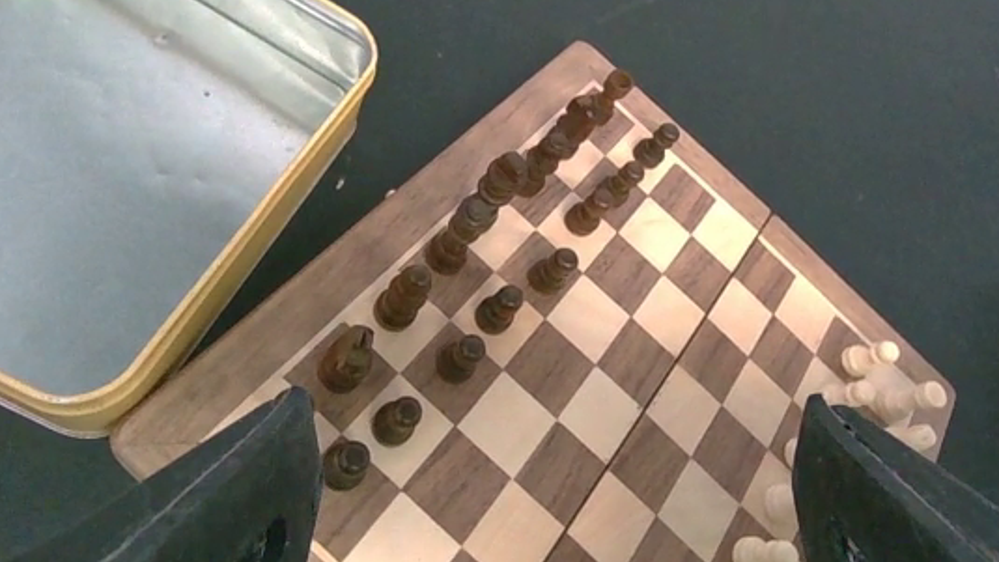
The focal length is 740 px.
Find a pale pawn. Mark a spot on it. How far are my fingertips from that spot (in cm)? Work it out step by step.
Where the fingertips would meet: at (560, 442), depth: about 9.6 cm
Pale pawn: at (895, 404), depth: about 36.7 cm
Forward = object depth - fingertip depth = 36.7 - 9.6 = 27.1 cm
Right of the fingertips: about 17.1 cm
Down from the fingertips: about 7.5 cm
Straight-line distance = sqrt(forward^2 + right^2 + down^2) = sqrt(27.1^2 + 17.1^2 + 7.5^2) = 32.9 cm
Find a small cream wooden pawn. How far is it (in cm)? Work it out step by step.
Position in the image: (858, 361)
Edges: (843, 363), (898, 355)
Apparent size = sqrt((898 - 843)^2 + (363 - 355)^2) = 56 px
Physical size: about 2.7 cm
Distance = focal length * physical size / apparent size = 740 * 2.7 / 56 = 35.7 cm
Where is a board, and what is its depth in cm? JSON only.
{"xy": [576, 488], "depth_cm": 29.0}
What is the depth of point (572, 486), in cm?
29.0
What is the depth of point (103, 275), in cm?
28.0
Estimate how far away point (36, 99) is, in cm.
30.0
